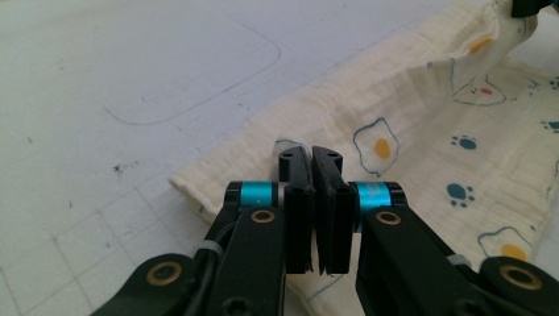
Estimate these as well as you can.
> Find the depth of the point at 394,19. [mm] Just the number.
304
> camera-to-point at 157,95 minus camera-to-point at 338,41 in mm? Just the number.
-68
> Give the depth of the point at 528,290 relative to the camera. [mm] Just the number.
51
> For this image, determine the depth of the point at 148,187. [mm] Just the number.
148
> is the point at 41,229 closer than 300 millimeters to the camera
yes
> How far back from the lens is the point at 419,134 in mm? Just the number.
188
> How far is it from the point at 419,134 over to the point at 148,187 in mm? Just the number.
169
